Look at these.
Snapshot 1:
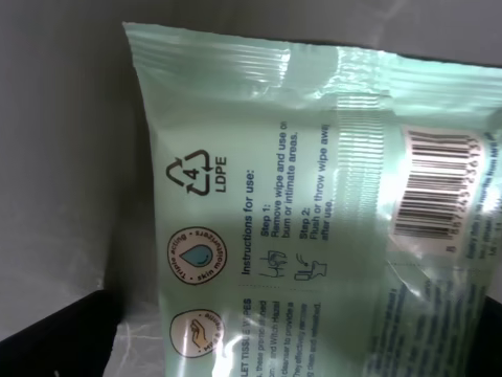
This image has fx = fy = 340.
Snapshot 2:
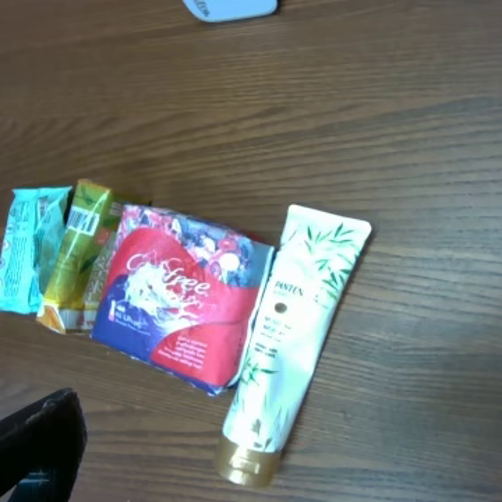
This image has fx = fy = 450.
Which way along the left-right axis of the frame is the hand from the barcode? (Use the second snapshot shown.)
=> right
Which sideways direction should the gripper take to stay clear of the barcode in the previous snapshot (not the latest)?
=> left
